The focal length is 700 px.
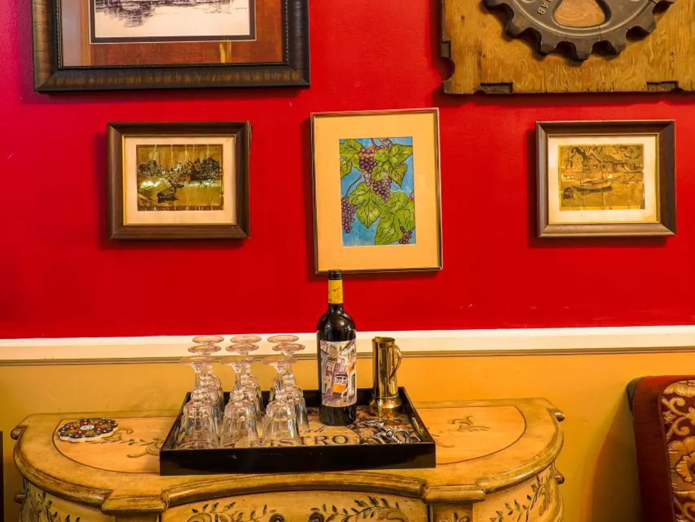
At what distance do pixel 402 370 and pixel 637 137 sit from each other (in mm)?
991

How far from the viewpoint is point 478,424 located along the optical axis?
1.88 metres

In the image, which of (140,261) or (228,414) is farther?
(140,261)

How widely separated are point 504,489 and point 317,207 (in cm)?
90

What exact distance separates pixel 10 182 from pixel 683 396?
198cm

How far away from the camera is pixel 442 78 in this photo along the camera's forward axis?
2065mm

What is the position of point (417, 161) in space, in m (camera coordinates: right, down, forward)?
(0.21, -0.30, 2.07)

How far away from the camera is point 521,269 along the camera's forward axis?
2.15m

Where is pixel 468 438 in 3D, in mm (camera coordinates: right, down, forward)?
(292, 429, 1794)

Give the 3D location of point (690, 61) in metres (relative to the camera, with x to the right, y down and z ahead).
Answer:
(1.01, -0.60, 2.08)

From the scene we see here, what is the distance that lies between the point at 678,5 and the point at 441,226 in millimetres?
954

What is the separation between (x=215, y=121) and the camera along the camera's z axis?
201cm

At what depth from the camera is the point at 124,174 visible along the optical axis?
2002 millimetres

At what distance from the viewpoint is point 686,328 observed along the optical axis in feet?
7.18

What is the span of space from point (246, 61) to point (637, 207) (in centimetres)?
125

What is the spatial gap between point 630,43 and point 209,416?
5.22 feet

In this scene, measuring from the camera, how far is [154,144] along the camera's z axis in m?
2.01

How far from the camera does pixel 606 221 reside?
2.14 m

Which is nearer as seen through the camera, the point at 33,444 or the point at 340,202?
the point at 33,444

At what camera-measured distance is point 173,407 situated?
6.86ft
